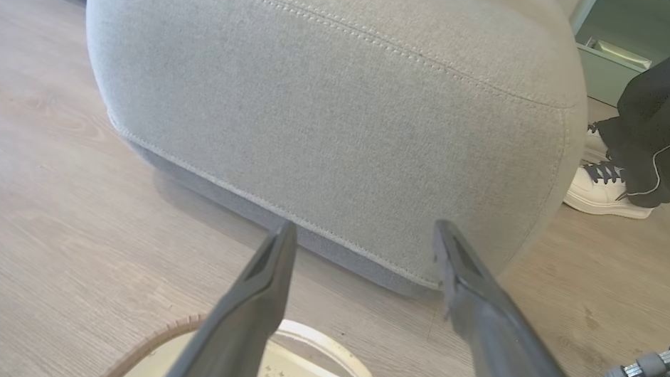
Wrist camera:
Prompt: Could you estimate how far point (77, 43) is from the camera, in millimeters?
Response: approximately 889 millimeters

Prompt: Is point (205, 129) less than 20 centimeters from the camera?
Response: no

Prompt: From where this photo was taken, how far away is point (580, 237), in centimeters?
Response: approximately 68.3 centimeters

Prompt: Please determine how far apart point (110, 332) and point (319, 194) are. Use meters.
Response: approximately 0.284 meters

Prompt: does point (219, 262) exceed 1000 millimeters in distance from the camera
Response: no

